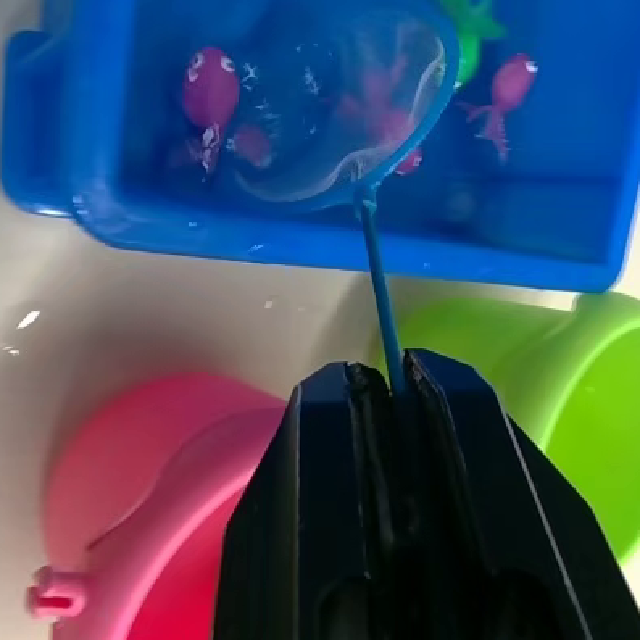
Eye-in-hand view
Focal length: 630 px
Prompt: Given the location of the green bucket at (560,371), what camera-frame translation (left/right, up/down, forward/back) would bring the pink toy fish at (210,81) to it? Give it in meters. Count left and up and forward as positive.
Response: [-0.108, -0.083, 0.028]

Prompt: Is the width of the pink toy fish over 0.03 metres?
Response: no

